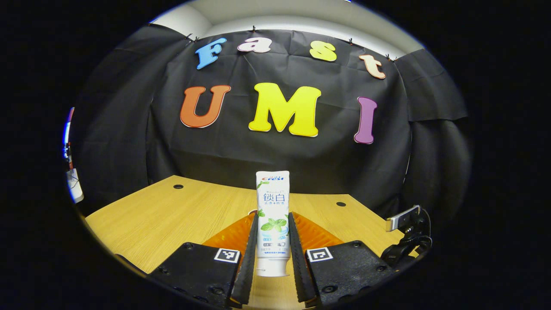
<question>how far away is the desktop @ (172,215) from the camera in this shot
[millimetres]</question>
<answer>324 millimetres.</answer>
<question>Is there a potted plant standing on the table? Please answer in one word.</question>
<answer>No</answer>
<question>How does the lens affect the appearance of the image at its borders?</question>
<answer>The image has a wide fisheye view with dark, rounded borders.</answer>
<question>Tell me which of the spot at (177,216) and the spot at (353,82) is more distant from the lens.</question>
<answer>The spot at (353,82).</answer>
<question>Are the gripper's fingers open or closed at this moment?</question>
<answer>The gripper's fingers are closed around an object.</answer>
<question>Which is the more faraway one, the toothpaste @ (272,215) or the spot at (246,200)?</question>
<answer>The spot at (246,200).</answer>
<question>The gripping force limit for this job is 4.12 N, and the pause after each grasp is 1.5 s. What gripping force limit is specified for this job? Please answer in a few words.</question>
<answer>4.12 N</answer>
